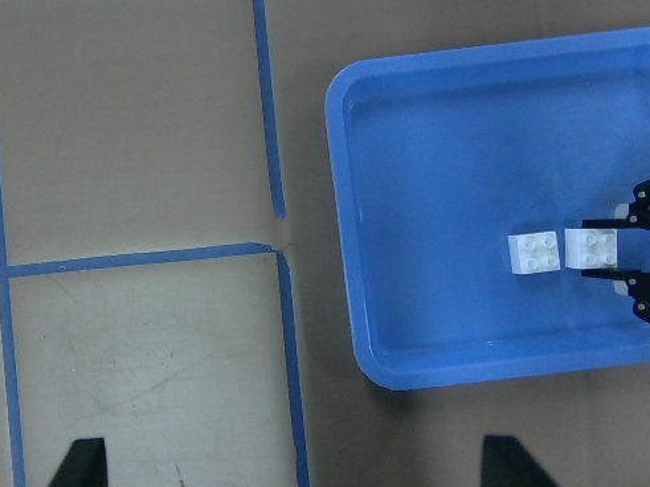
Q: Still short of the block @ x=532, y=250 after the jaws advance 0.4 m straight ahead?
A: no
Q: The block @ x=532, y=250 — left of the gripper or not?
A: no
